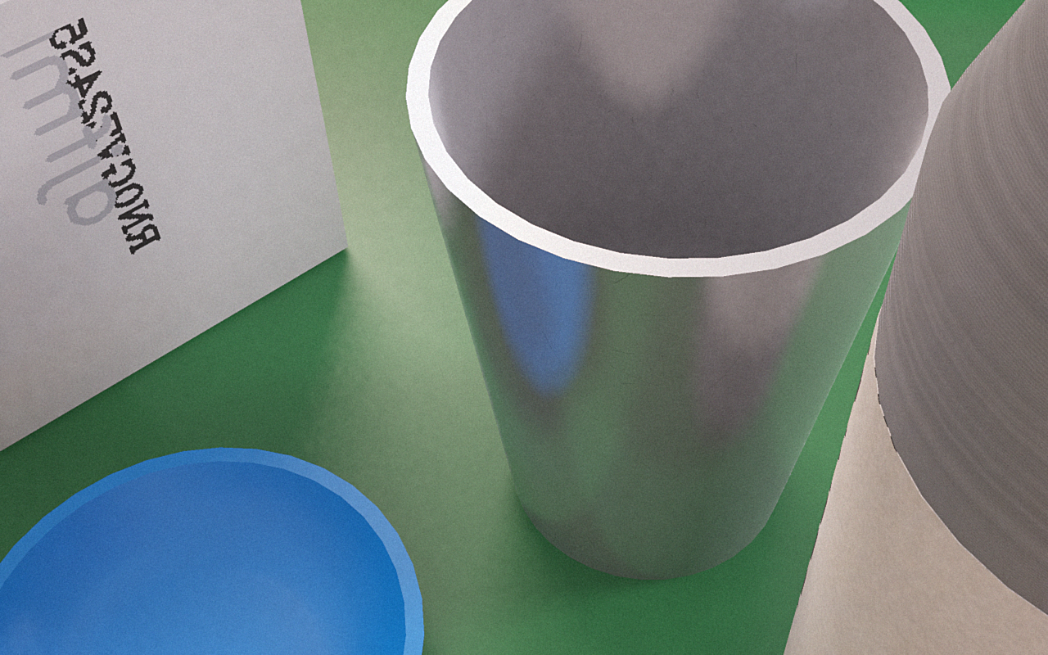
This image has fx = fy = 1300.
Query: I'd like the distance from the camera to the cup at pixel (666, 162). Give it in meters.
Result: 0.233 meters
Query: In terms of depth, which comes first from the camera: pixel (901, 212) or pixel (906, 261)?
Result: pixel (906, 261)
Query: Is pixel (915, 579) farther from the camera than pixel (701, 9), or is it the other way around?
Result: pixel (701, 9)
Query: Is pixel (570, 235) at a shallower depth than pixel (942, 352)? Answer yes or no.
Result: no
